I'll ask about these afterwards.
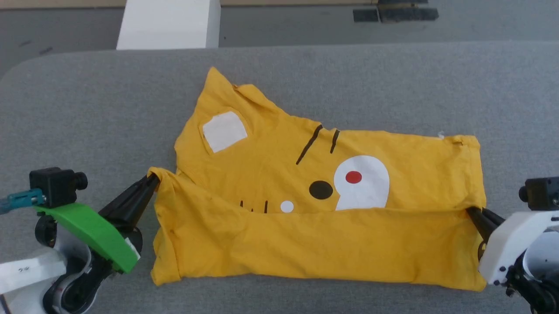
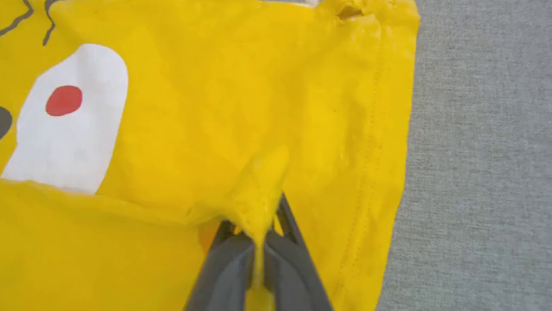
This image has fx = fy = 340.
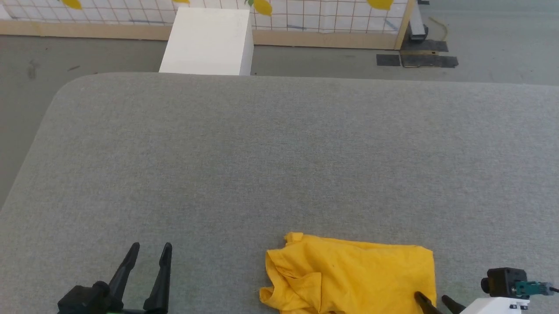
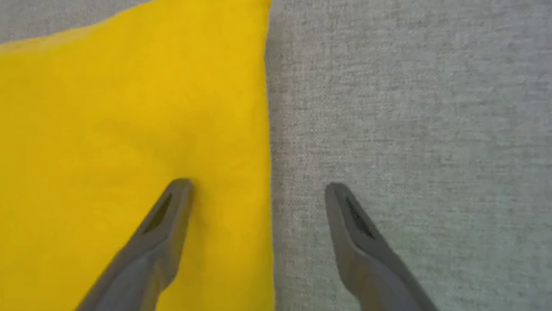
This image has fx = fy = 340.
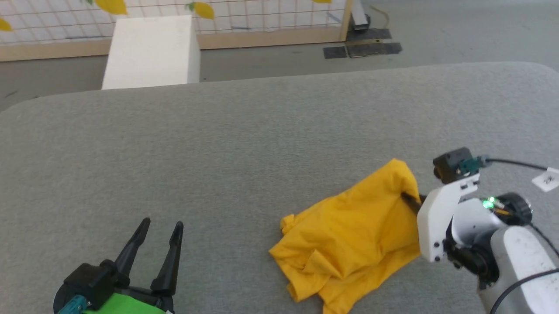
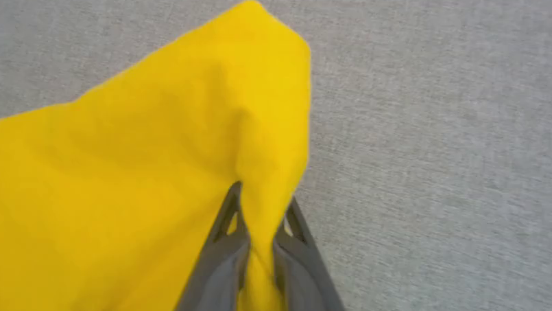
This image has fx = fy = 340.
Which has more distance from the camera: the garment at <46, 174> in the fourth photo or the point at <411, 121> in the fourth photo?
Of the two, the point at <411, 121> in the fourth photo and the garment at <46, 174> in the fourth photo, the farther is the garment at <46, 174> in the fourth photo.
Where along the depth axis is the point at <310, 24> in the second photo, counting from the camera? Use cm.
The picture puts the point at <310, 24> in the second photo at a depth of 18.1 cm.
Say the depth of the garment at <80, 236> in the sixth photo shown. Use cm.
The estimated depth of the garment at <80, 236> in the sixth photo shown from the camera is 11.0 cm.
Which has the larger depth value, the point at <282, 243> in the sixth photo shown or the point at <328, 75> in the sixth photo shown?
For the point at <282, 243> in the sixth photo shown versus the point at <328, 75> in the sixth photo shown, the deeper object is the point at <328, 75> in the sixth photo shown.
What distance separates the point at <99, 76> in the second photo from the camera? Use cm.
The distance from the camera to the point at <99, 76> in the second photo is 18.3 cm.
